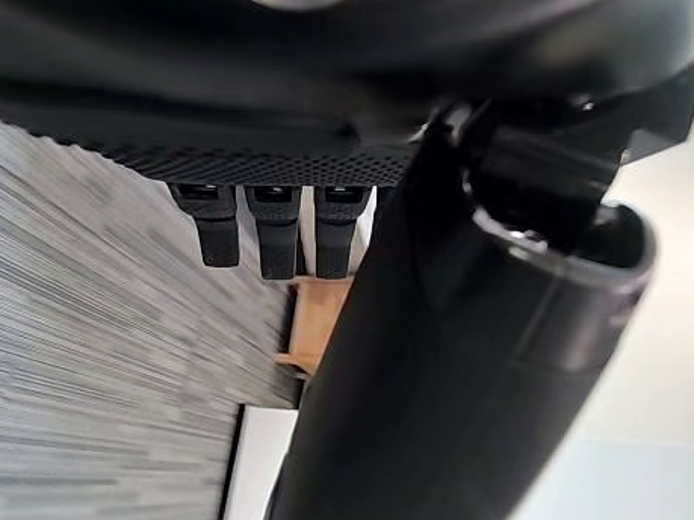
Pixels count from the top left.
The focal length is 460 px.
> Which is at a greater distance from the camera, the spot at (124, 251) or the spot at (477, 395)? Tell me briefly.
the spot at (124, 251)
> how far between the spot at (597, 114) and the spot at (445, 253)
Tell me briefly.
Roughly 0.025 m.
> Distance, the spot at (477, 395) to the spot at (446, 437)? Tell me briefly.
About 0.009 m, straight-line.
> Taking depth into account, what's the distance between the spot at (161, 327) and the spot at (124, 251)? Answer in a sentence.
It comes to 0.255 m.
